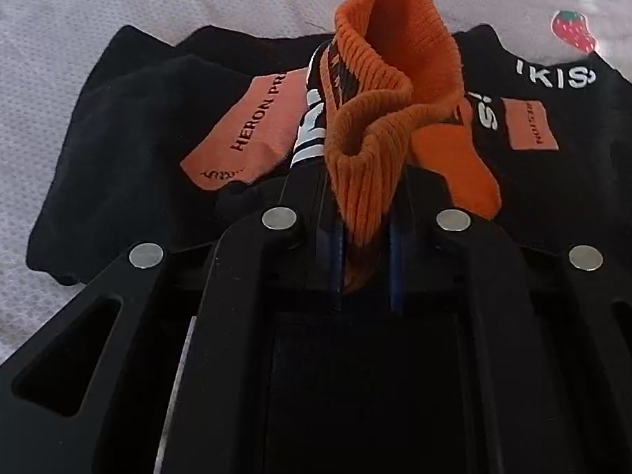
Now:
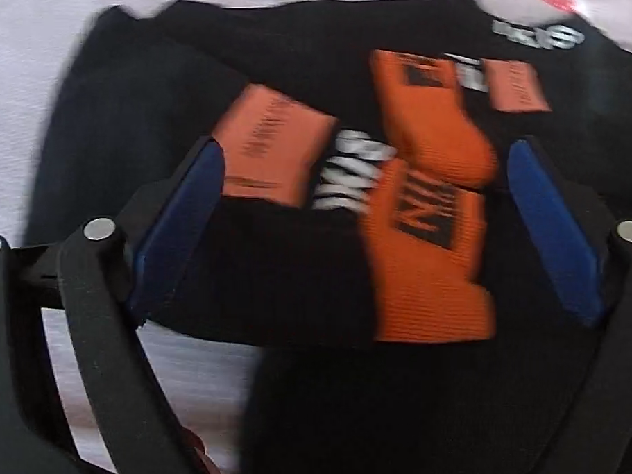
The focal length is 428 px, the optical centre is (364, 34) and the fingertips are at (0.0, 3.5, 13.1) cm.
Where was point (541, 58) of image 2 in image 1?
[555, 98]
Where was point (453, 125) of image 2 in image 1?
[464, 163]
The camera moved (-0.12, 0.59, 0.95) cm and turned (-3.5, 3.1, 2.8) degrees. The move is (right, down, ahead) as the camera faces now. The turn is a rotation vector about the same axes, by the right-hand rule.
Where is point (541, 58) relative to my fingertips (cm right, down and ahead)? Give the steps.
In image 1: (555, 98)
Lens distortion: too large to triangulate
Depth by eye: about 32.5 cm
Right of the camera: about 14.4 cm
Down from the camera: about 2.0 cm
From the fingertips = (right, down, depth) - fingertips = (14.4, 2.0, 32.5) - (0.0, 3.5, 13.1) = (14.4, -1.5, 19.4) cm
Would closing now pinch that exact spot? no
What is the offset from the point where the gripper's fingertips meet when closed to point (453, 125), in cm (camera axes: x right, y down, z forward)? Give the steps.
In image 1: (464, 163)
Lens distortion: small
With the camera's turn undone = (464, 163) rotated by (3.5, -3.1, -2.8) degrees = (444, 129)
Shift in x = 444 - 453 = -9 px, too small to triangulate
Depth by eye: about 23.3 cm
Right of the camera: about 5.0 cm
Down from the camera: about 5.1 cm
From the fingertips = (right, down, depth) - fingertips = (5.0, 5.1, 23.3) - (0.0, 3.5, 13.1) = (5.0, 1.6, 10.2) cm
Would closing now pinch that exact spot? no
